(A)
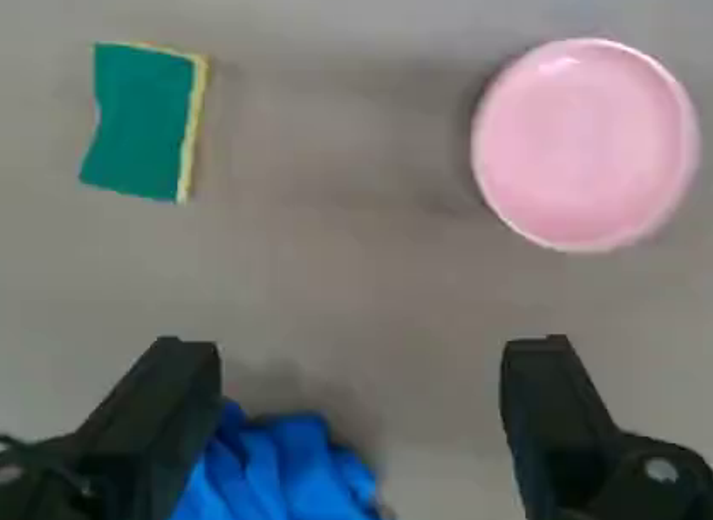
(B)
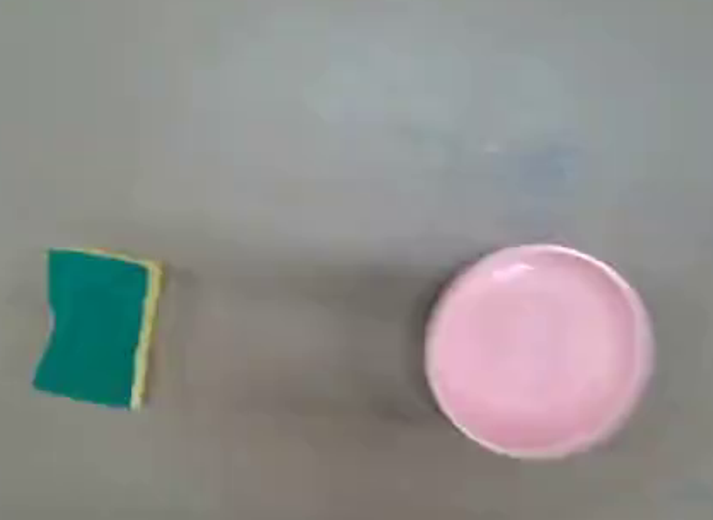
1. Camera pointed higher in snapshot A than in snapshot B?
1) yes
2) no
2
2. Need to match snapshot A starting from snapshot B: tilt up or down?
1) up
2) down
2
